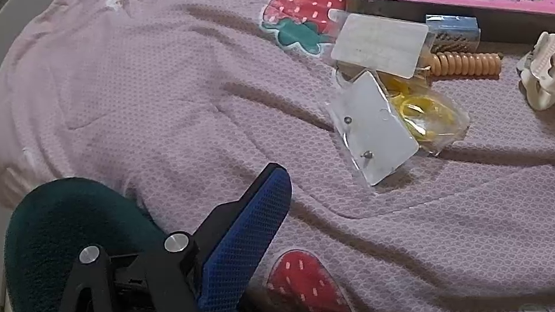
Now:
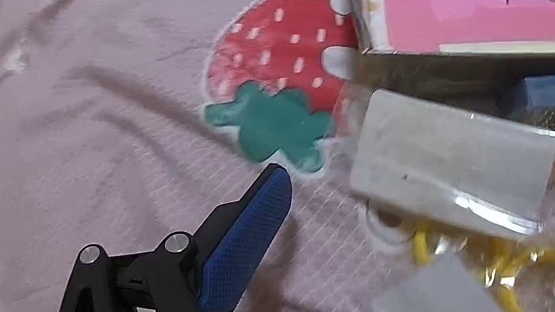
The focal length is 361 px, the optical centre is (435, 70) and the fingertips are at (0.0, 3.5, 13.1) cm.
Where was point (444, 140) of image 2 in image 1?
[379, 31]
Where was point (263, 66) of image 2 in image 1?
[295, 12]
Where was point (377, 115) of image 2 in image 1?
[349, 23]
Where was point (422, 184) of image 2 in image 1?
[365, 52]
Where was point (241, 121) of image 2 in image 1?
[280, 29]
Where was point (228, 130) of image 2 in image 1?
[273, 31]
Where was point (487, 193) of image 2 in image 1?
[395, 54]
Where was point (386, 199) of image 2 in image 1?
[347, 61]
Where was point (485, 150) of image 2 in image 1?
[397, 34]
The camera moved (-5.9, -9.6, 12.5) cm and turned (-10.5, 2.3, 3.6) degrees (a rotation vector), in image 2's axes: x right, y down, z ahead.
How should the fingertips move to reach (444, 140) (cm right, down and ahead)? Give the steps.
Same point in image 1: (379, 31)
Lens distortion: small
Corrected for the turn = (379, 31) rotated by (10.5, -2.3, -3.6) degrees = (357, -34)
Shift in y = -34 − 140 = -174 px
Pixels from centre = -34 − 70 = -104 px
Depth = (focal length × move down − pixels from centre × move ahead) / shift = (361 × (-9.6) − (-104) × 12.5) / (-174) = (-3465.6 − (-1300)) / (-174) = -2165.6 / (-174) = 12.4 cm
Right of the camera = (x − centre x) × depth / focal length = (444 − 435) × 12.4 / 361 = 0.3 cm
Down from the camera = (y − centre y) × depth / focal length = (140 − 70) × 12.4 / 361 = 2.4 cm
Offset = (right, down, depth) − fingertips = (0.3, 2.4, 12.4) − (0.0, 3.5, 13.1) = (0.3, -1.1, -0.7) cm
Between the fingers? maybe
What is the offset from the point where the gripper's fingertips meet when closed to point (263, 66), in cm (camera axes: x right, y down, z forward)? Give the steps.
Same point in image 1: (295, 12)
Lens distortion: large, but it mostly cancels out here
Corrected for the turn = (295, 12) rotated by (10.5, -2.3, -3.6) degrees = (265, -50)
Shift in y = -50 − 66 = -116 px
Pixels from centre = -50 − 70 = -120 px
Depth = (focal length × move down − pixels from centre × move ahead) / shift = (361 × (-9.6) − (-120) × 12.5) / (-116) = (-3465.6 − (-1500)) / (-116) = -1965.6 / (-116) = 16.9 cm
Right of the camera ≈ -8.7 cm
Down from the camera ≈ -0.2 cm
Offset = (right, down, depth) − fingertips = (-8.7, -0.2, 16.9) − (0.0, 3.5, 13.1) = (-8.7, -3.7, 3.8) cm
Between the fingers? no
